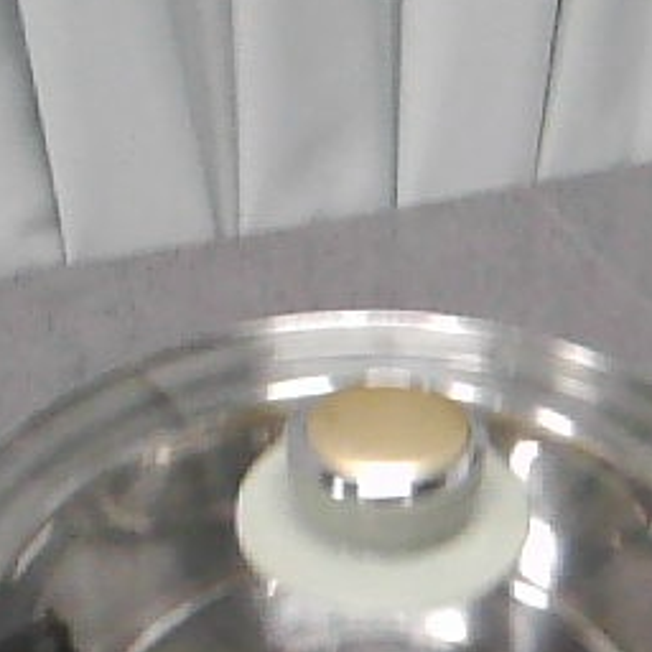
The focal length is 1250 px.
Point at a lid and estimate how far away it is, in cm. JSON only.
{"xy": [452, 584], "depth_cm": 28.1}
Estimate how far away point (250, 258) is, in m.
0.681
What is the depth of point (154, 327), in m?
0.626
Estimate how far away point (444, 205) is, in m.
0.737
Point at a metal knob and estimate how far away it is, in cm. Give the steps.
Position in the image: (385, 462)
Opposite edges: (289, 469), (480, 469)
Apparent span = 480 - 289 = 191 px
Real span ≈ 4.2 cm
Depth = focal length · real span / apparent span = 1250 · 4.2 / 191 = 27.5 cm
